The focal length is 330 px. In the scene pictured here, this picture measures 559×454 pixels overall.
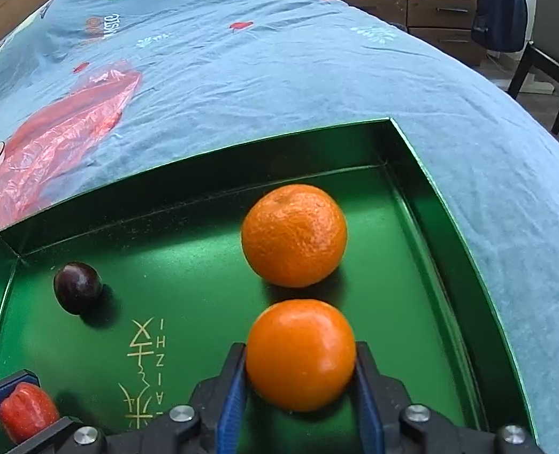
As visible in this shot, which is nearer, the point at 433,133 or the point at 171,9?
the point at 433,133

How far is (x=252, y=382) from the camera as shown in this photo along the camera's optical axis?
10.2cm

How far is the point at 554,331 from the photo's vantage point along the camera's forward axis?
0.098 meters

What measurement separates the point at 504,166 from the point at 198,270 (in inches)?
7.33

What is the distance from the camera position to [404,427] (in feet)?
0.219

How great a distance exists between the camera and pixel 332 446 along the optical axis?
100 millimetres

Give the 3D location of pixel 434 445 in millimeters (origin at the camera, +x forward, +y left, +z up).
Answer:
(57, -35, -49)

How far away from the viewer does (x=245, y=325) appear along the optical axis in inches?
5.49

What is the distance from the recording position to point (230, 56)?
0.360 meters

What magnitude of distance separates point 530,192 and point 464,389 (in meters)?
0.117

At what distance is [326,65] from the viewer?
292 mm

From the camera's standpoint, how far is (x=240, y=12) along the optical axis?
0.561m

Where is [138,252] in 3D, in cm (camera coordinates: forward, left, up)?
(18.1, 8.3, -1.3)

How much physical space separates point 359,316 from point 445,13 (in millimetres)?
1588

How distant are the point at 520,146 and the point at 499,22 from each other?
130.1 cm

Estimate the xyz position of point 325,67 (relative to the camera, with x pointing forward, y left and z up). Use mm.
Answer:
(289, -42, 155)

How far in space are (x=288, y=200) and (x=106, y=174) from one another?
6.92 inches

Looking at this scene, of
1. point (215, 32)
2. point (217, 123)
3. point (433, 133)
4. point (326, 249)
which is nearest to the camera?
point (326, 249)

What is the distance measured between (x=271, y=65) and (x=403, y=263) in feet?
0.848

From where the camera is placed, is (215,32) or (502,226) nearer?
(502,226)

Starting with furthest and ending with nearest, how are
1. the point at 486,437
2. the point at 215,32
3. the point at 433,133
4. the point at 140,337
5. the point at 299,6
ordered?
the point at 299,6
the point at 215,32
the point at 433,133
the point at 140,337
the point at 486,437

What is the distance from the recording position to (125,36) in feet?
2.121

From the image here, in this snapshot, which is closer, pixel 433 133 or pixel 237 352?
pixel 237 352
